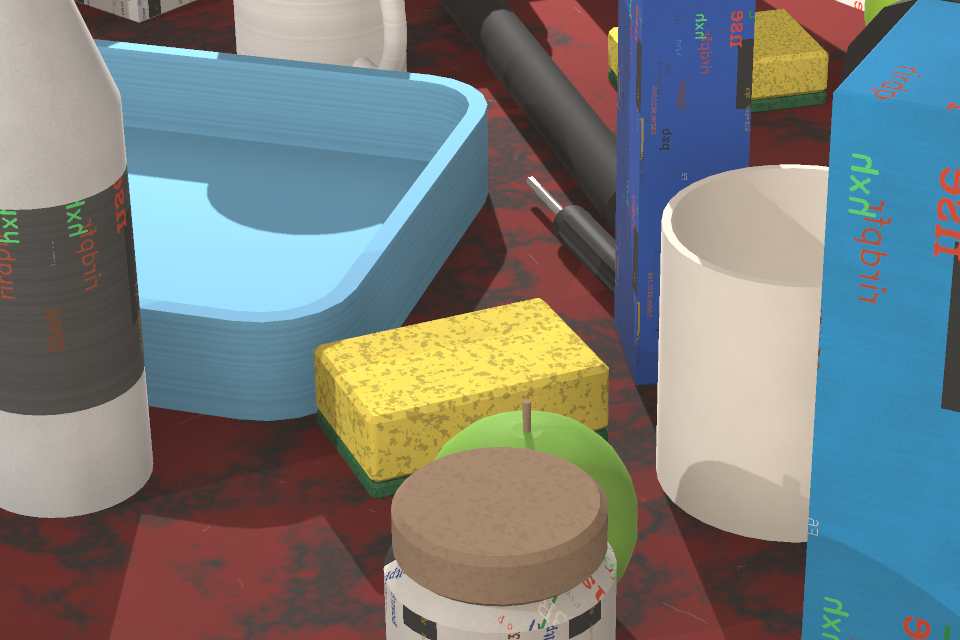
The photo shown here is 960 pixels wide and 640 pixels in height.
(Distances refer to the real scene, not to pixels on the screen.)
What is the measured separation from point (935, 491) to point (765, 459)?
145 millimetres

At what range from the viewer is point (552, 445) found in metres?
0.76

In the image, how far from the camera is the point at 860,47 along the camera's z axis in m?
0.86

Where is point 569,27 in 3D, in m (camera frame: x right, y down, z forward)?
(0.044, -0.142, 1.224)

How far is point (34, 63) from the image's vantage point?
777 millimetres

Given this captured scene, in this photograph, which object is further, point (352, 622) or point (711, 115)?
point (711, 115)

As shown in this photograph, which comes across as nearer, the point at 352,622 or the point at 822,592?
the point at 822,592

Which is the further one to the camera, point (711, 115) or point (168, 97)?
point (168, 97)

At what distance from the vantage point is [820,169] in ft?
2.81

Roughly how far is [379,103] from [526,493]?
1.506 ft

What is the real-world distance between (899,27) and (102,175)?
0.27m

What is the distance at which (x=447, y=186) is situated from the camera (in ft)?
3.27

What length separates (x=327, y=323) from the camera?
0.89 metres

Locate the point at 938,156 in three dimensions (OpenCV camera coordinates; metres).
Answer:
(0.114, -0.041, 0.628)

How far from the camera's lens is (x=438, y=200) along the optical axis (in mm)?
987

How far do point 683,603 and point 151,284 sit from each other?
0.29m

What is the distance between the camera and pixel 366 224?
103.1 cm
